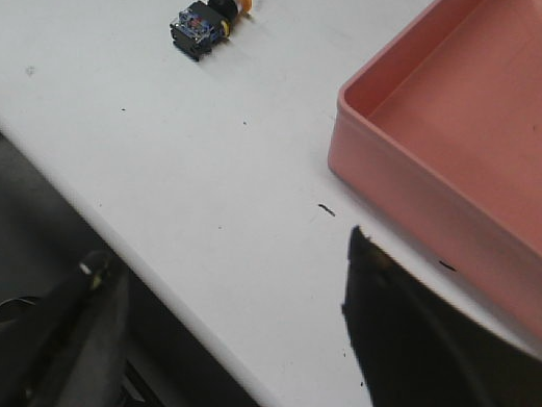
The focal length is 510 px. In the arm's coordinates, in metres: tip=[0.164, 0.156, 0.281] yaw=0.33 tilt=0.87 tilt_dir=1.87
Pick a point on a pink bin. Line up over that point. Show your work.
Pink bin: at (447, 130)
Spot straight below the gripper: (224, 384)
Offset right in the image ≈ 0.190 m
Offset up in the image ≈ 0.192 m
Image right, in the arm's axes = (cos(yaw), sin(yaw)) = (cos(0.33), sin(0.33)) = (0.946, 0.324)
Image up, in the arm's axes = (-sin(yaw), cos(yaw)) = (-0.324, 0.946)
Move = offset right × image right + offset up × image up = 0.190 × (0.946, 0.324) + 0.192 × (-0.324, 0.946) = (0.118, 0.243) m
Target = tip + move = (0.164, 0.156) + (0.118, 0.243) = (0.282, 0.399) m
Length of the move = √(0.118² + 0.243²) = 0.270 m
Lined up to begin with (within 0.02 m)? 0.270 ≥ 0.02, so no
